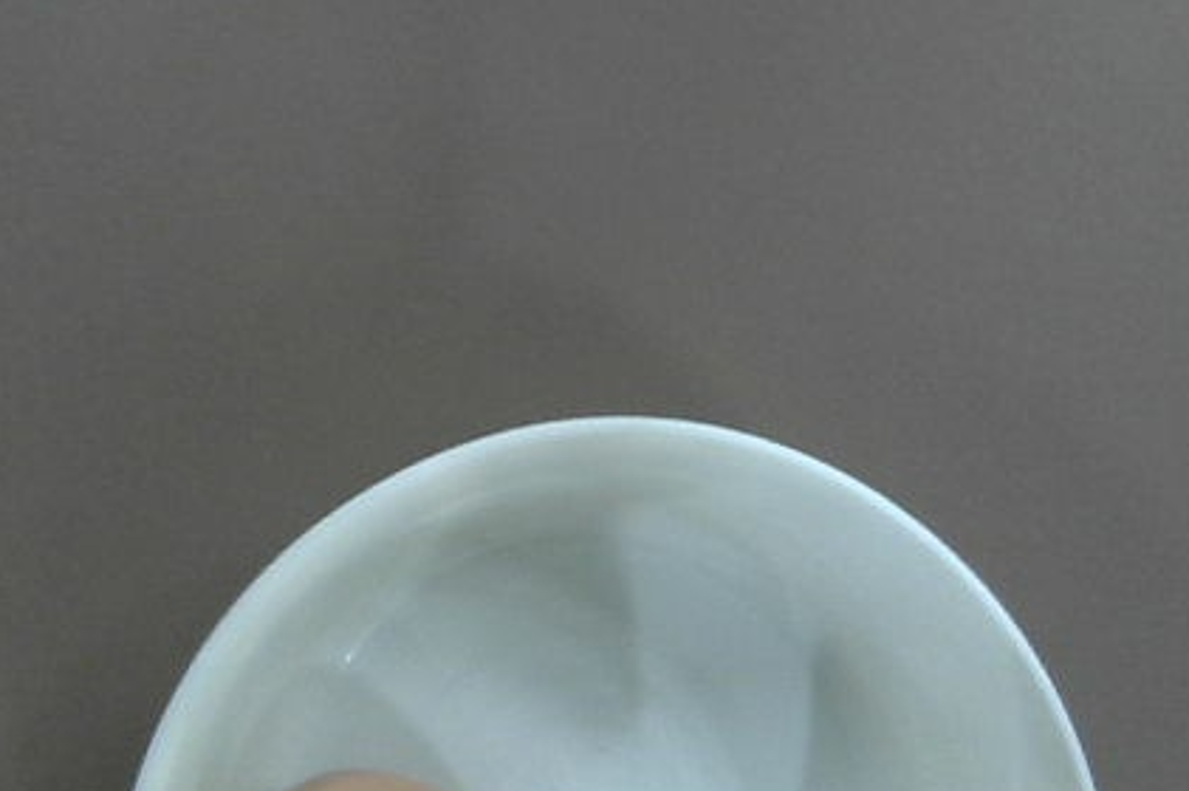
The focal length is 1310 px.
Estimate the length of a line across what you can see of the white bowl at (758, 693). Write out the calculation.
Physical size ≈ 10.3 cm
Opposite edges: (190, 668), (1043, 668)
Size in pixels = 1043 - 190 = 853 px
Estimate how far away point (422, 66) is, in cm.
21.4
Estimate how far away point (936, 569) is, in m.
0.164
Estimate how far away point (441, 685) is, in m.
0.197
